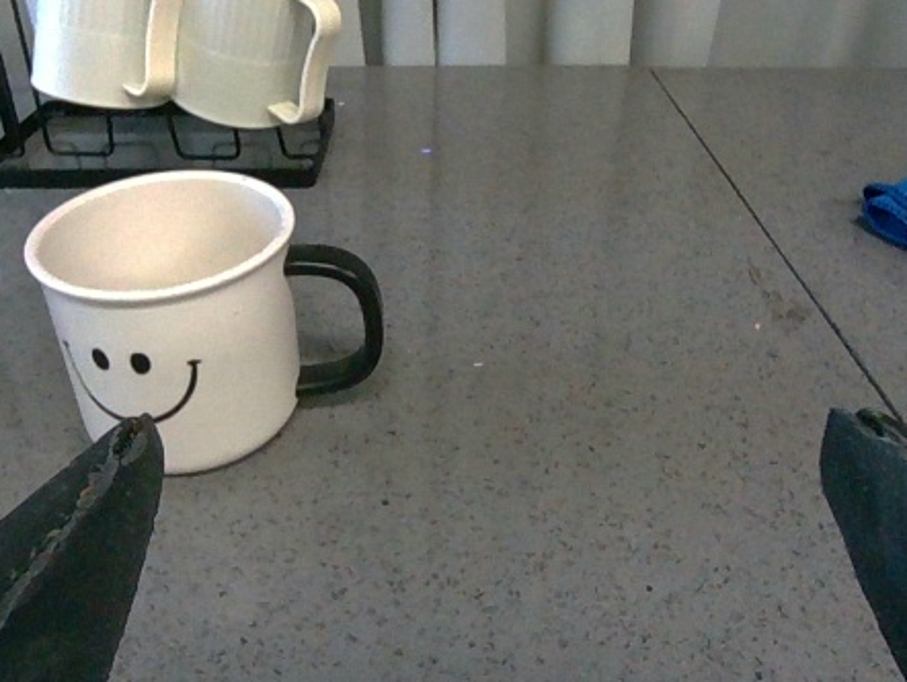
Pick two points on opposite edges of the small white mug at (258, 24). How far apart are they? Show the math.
Physical size ≈ 9.0 cm
Endpoints: (181, 19), (336, 31)
Apparent size = √((336 − 181)² + (31 − 19)²) = 155 px
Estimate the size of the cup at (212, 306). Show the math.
Physical size ≈ 10.9 cm
Endpoints: (65, 360), (353, 256)
Apparent size = √((353 − 65)² + (360 − 256)²) = 306 px
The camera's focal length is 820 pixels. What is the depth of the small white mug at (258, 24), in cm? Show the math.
Depth = focal length × physical size ÷ apparent size = 820 × 9.0 ÷ 155 = 47.6 cm
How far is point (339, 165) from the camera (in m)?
0.561
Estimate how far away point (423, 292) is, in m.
0.421
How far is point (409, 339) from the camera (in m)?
0.386
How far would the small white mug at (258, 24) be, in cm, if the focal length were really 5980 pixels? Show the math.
Depth = focal length × physical size ÷ apparent size = 5980 × 9.0 ÷ 155 = 347.2 cm
